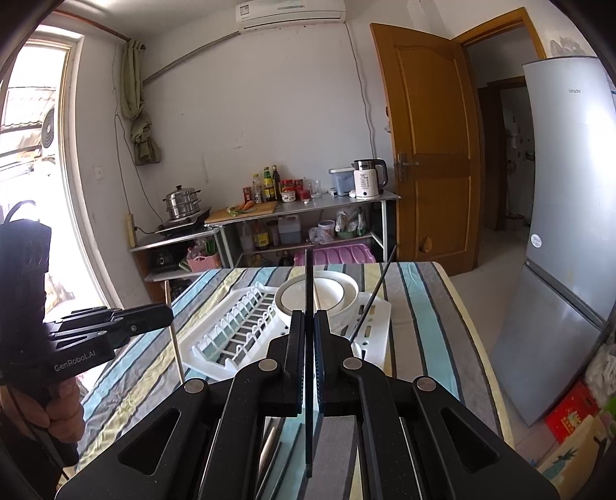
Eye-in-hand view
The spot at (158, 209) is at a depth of 169.6 centimeters.
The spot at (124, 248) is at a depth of 128.6 centimeters.
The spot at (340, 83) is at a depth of 141.3 centimeters.
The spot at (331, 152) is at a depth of 163.4 centimeters.
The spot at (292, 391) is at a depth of 6.9 centimeters.
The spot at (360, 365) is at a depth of 7.7 centimeters.
